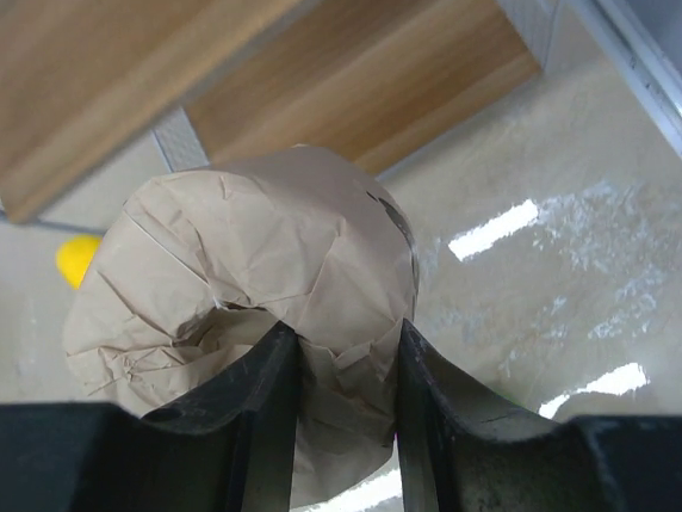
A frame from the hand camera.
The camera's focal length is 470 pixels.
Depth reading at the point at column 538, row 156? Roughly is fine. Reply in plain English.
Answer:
Looks like 15 in.
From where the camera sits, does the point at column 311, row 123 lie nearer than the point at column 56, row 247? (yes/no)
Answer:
Yes
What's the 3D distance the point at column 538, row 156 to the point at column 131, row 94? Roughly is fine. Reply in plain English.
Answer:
I'd say 12 in.
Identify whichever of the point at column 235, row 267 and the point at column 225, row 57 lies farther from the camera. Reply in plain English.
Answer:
It would be the point at column 225, row 57.
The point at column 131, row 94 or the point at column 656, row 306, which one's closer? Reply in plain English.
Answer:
The point at column 131, row 94 is nearer.
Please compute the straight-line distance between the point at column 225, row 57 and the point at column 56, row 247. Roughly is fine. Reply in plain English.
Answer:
That's roughly 18 in.
